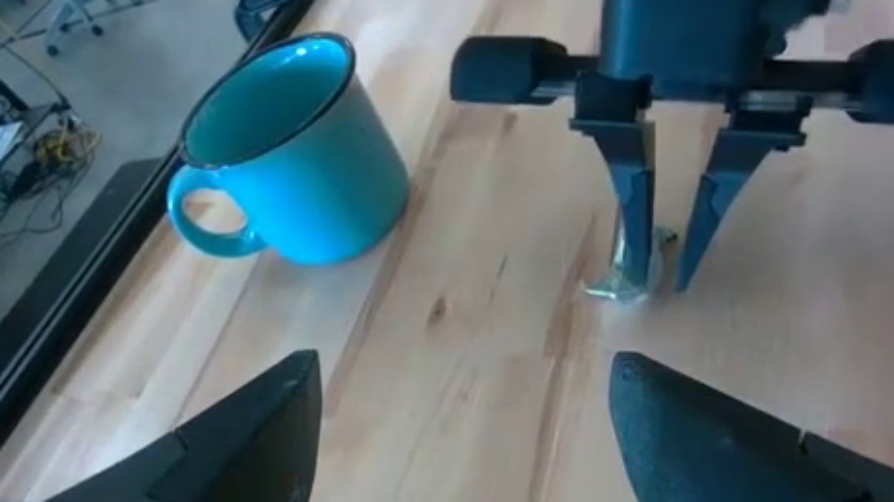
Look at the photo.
### Measure the width of the cup from the image.
[A] 8.3 centimetres [B] 13.3 centimetres
[B]

### How much distance separates the camera from the cup?
[A] 21.6 centimetres [B] 31.1 centimetres
[B]

